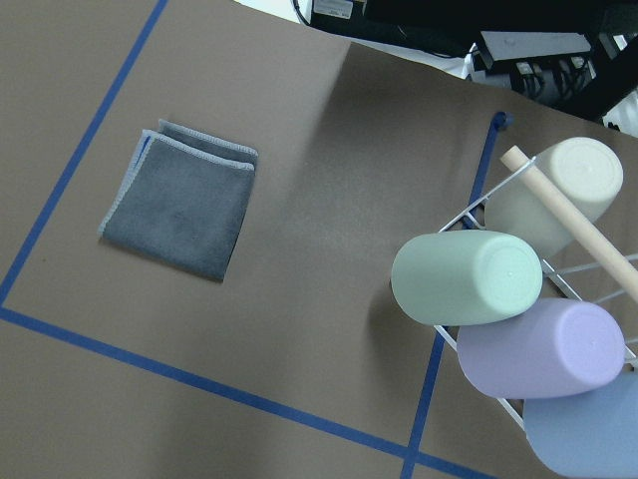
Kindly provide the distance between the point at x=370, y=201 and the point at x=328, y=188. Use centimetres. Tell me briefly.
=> The estimated distance from the point at x=328, y=188 to the point at x=370, y=201 is 5 centimeters.
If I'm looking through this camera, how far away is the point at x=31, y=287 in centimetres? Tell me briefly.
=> Seen from the camera, the point at x=31, y=287 lies at a depth of 42 centimeters.
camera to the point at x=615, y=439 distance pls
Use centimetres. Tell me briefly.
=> The z-distance from the camera to the point at x=615, y=439 is 30 centimeters.
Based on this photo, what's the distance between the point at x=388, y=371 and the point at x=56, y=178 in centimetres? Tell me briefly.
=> The 3D distance between the point at x=388, y=371 and the point at x=56, y=178 comes to 37 centimeters.
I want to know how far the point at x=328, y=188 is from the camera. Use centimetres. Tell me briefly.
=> From the viewpoint of this photo, the point at x=328, y=188 is 48 centimeters away.
